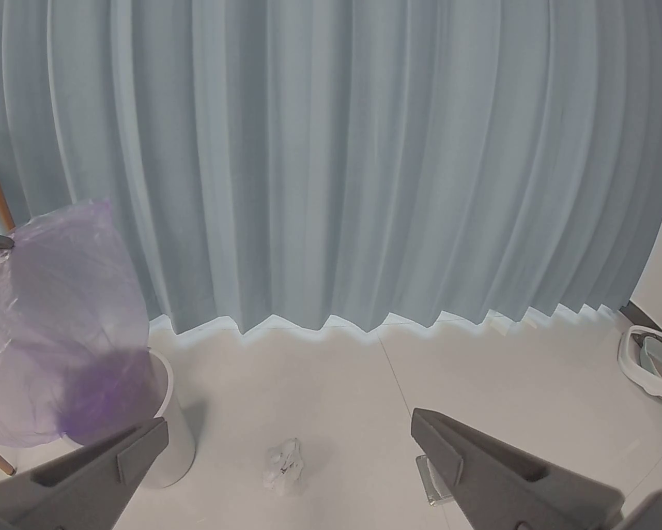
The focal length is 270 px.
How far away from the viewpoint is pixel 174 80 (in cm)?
46.3

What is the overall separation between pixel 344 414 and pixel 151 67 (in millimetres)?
906

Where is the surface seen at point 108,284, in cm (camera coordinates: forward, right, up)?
(29.4, -31.0, -2.1)

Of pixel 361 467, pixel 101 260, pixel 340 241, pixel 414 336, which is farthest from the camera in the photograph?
pixel 414 336

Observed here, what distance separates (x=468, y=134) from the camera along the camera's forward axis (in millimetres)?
578

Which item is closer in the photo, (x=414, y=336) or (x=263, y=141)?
(x=263, y=141)

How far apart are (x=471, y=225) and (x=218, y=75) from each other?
708mm

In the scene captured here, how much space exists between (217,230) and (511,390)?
3.069 feet

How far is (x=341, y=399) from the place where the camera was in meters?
0.626

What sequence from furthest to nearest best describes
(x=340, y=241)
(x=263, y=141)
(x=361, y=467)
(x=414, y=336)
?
(x=414, y=336) > (x=340, y=241) > (x=263, y=141) > (x=361, y=467)

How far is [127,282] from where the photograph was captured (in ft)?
1.046

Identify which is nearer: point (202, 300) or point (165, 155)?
point (165, 155)

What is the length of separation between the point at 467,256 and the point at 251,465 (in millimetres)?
781

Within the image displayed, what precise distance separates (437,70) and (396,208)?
0.330 meters

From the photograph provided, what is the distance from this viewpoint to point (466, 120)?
22.20 inches

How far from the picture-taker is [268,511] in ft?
1.208

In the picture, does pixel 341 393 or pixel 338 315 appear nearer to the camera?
pixel 341 393

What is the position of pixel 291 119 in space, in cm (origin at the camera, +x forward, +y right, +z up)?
(54.8, -7.9, 32.1)

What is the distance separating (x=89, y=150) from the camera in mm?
466

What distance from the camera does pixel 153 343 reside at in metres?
0.703

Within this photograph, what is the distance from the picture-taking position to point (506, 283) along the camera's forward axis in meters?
0.791

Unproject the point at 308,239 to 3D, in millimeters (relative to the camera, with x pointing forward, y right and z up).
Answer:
(664, -54, 65)

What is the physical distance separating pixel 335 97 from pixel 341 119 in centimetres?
4.8
